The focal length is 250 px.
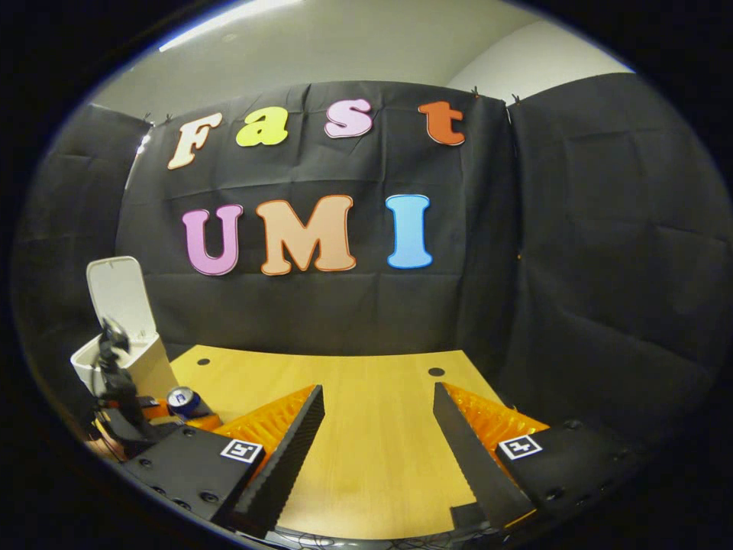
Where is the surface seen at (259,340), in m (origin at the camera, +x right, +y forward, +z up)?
(-0.487, 1.035, -0.325)

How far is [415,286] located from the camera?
101.4cm

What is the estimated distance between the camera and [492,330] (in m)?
1.052

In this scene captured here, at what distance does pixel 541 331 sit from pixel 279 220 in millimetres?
1224

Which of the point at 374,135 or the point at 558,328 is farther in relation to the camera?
the point at 374,135

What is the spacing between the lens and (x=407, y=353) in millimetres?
1050

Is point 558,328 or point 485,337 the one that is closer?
point 558,328

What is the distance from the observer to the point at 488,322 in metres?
1.046

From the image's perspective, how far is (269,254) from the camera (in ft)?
3.242

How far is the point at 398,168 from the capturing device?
3.159ft

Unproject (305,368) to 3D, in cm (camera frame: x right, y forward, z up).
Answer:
(-24.2, 90.5, -41.1)

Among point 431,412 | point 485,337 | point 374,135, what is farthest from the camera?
point 485,337

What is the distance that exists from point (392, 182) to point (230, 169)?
2.409ft

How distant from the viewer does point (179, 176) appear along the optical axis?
0.927 metres

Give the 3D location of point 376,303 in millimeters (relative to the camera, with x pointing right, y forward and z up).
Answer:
(43, 1020, -130)

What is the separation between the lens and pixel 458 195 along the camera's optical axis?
3.226 feet

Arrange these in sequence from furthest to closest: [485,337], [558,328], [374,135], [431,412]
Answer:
[485,337] > [374,135] > [558,328] > [431,412]

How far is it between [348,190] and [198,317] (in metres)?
0.964

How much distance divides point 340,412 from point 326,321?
0.480m

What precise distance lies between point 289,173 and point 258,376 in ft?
3.054

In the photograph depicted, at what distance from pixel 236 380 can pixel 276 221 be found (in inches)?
28.55

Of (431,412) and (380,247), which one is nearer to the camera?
(431,412)

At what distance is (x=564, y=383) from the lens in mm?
664
